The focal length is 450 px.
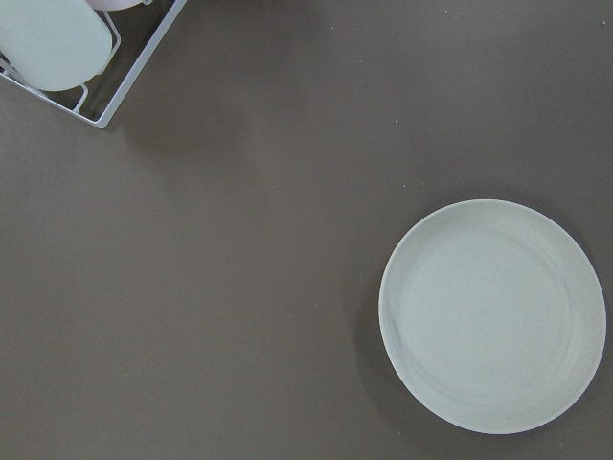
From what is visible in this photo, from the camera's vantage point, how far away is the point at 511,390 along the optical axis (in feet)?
1.294

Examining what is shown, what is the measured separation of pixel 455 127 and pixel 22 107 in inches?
16.39

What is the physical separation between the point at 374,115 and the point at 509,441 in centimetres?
32.2

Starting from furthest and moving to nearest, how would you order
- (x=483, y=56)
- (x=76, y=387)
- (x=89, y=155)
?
(x=483, y=56), (x=89, y=155), (x=76, y=387)

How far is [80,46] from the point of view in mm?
320

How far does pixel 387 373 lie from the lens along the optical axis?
39.7cm

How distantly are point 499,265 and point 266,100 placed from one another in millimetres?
270

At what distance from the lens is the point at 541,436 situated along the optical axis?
39.3 centimetres

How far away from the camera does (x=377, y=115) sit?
434mm

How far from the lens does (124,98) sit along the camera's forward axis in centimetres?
42.7

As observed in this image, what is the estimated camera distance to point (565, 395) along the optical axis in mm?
386

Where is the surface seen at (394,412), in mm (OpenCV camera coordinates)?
(77, 158, 392)

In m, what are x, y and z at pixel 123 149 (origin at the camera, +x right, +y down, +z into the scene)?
(-0.173, -0.078, 0.420)

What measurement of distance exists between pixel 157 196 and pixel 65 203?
0.275ft

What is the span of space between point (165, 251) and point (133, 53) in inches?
7.73

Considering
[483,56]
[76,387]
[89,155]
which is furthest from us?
[483,56]

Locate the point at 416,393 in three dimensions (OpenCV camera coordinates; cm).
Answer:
(9.3, 13.7, 38.0)

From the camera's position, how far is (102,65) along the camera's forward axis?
0.339 m

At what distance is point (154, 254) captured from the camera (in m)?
0.406

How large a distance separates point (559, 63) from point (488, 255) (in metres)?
0.214

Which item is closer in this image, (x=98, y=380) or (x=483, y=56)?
(x=98, y=380)

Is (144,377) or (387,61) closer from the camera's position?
(144,377)

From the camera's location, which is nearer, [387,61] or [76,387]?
[76,387]
